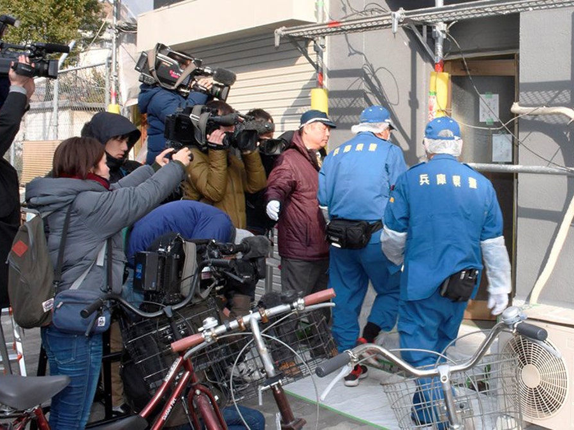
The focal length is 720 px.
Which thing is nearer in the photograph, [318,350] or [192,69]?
[318,350]

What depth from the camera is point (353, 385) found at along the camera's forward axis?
17.7 ft

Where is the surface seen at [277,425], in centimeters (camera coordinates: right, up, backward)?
(-4, -94, -320)

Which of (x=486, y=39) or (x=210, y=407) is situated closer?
(x=210, y=407)

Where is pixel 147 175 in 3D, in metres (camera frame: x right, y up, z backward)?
(-0.84, 0.24, -4.37)

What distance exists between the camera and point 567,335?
3834 millimetres

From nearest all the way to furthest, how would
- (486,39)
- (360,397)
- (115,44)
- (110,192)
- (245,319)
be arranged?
1. (245,319)
2. (110,192)
3. (360,397)
4. (486,39)
5. (115,44)

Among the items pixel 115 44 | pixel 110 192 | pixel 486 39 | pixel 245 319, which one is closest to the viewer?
pixel 245 319

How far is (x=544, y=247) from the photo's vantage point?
579 centimetres

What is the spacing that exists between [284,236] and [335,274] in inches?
22.5

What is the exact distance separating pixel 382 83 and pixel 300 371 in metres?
4.62

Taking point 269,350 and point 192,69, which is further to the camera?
point 192,69

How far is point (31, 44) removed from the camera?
176 inches

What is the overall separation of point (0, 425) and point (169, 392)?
2.49 ft

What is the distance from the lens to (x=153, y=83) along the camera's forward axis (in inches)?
223

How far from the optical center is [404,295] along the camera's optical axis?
14.2 ft

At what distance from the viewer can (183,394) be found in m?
3.46

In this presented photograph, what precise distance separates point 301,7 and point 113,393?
4.50m

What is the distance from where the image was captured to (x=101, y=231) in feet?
11.9

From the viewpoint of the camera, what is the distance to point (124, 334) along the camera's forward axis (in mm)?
3647

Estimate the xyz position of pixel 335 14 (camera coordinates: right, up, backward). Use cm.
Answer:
(51, 211, -760)

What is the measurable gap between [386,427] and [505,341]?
106 cm

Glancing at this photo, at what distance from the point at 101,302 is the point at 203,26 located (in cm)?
642
